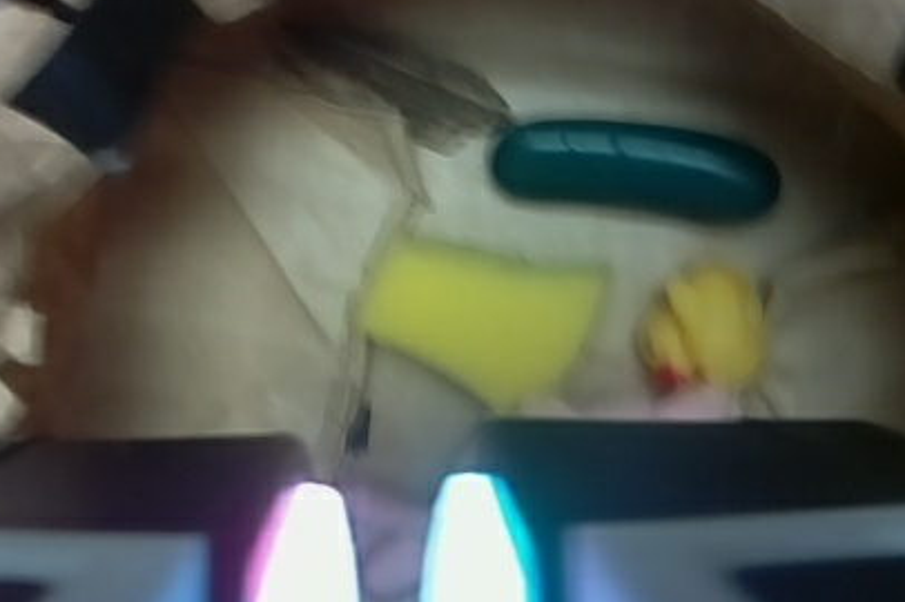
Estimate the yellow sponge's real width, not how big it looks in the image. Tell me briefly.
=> Best guess: 0.04 m.
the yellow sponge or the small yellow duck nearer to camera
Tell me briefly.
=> The small yellow duck is nearer.
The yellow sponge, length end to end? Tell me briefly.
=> I'd say 0.06 m.
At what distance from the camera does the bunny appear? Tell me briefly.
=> It's 0.21 m away.
